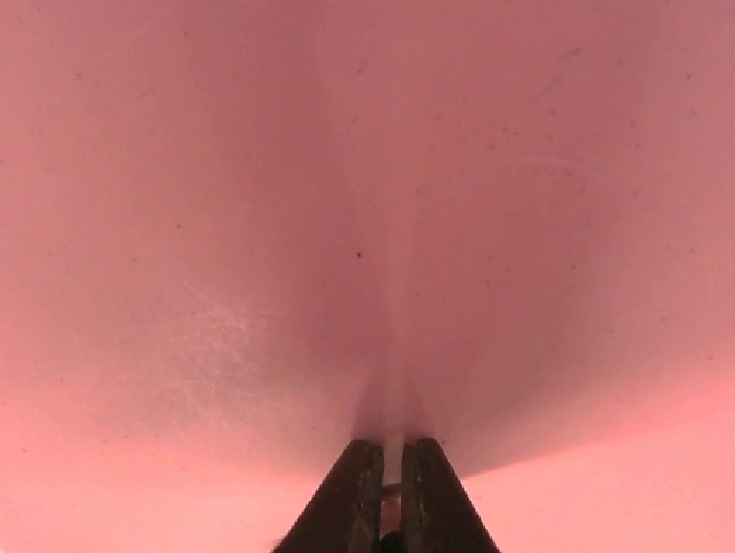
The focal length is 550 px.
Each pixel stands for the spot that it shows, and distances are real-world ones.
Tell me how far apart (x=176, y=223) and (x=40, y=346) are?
0.032m

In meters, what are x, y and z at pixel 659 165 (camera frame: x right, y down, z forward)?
(0.036, -0.014, 0.066)

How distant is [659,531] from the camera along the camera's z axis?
0.094 metres

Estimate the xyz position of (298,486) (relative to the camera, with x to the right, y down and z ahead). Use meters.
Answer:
(-0.012, 0.036, 0.095)

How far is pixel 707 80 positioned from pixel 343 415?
0.067 meters

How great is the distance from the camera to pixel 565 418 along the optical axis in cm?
8.4

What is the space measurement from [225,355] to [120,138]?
0.110ft

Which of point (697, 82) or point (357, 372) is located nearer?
point (697, 82)

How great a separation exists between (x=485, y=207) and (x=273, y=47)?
0.105ft

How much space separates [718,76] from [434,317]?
1.79 inches

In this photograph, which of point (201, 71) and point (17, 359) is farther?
point (17, 359)

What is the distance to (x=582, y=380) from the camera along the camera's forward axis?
8.1 cm

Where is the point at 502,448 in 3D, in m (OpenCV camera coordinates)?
(0.022, 0.028, 0.088)

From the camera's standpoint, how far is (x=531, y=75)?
0.206ft

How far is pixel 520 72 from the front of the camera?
63 millimetres

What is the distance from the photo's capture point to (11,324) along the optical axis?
84 mm

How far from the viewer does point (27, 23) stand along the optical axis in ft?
0.213

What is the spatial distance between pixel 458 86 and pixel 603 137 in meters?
0.019

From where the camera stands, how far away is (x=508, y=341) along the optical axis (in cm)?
7.9

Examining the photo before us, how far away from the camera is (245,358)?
8.4cm

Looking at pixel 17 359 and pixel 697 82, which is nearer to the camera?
pixel 697 82
